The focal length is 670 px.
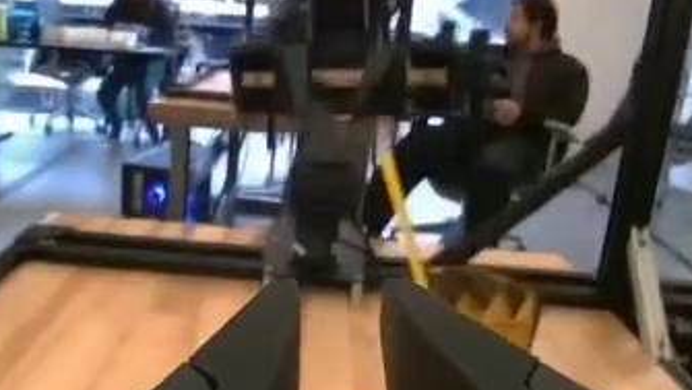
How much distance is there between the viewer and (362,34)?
0.549 metres

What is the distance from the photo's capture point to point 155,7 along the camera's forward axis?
4.114m

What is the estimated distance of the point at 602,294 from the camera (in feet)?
2.750

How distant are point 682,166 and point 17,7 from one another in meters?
4.154

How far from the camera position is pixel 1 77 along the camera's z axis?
168.22 inches

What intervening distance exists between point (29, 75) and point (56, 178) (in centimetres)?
81.7

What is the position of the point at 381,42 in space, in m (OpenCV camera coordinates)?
(0.027, -0.125, 0.553)

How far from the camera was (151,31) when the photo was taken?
4.086 m

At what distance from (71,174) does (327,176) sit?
3793 millimetres

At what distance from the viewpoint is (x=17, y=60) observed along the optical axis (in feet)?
13.987

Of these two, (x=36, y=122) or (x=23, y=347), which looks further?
(x=36, y=122)

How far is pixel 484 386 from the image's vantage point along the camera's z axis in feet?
0.232

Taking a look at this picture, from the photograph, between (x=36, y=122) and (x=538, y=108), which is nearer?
(x=538, y=108)

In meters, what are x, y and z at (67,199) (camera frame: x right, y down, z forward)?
(-1.589, 0.023, 3.677)

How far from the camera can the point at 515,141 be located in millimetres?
2856

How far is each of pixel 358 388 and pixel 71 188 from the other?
3.667 m

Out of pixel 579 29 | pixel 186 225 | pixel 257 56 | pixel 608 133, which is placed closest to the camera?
pixel 257 56

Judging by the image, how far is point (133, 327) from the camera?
0.675m

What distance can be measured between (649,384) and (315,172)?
1.332 feet

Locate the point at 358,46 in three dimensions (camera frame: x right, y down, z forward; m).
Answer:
(0.009, -0.120, 0.545)

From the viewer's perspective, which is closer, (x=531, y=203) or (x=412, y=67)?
(x=412, y=67)

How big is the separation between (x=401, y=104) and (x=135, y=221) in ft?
1.783

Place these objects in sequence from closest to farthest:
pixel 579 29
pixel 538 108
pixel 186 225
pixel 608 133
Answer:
pixel 608 133 → pixel 186 225 → pixel 538 108 → pixel 579 29
